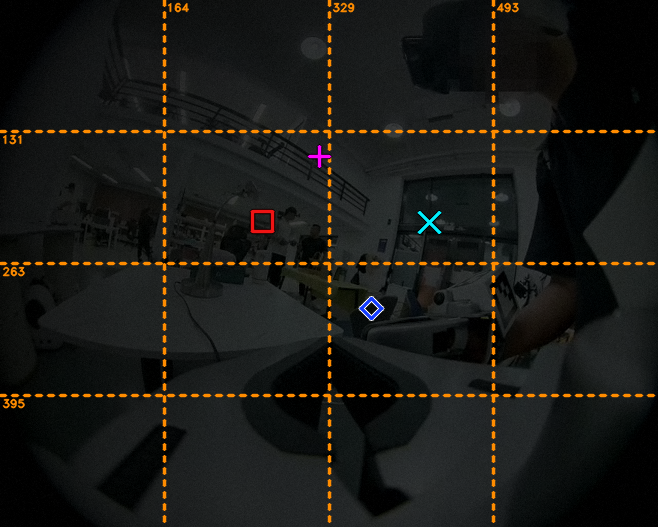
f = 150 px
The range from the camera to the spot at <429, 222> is 13.6 ft.
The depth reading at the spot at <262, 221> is 11.1 ft.
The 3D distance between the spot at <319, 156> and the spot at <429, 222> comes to 12.4 ft.
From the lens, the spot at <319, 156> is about 13.0 ft away.
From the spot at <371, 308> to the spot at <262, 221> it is 10.8 ft.
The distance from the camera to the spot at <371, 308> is 3.2 ft.
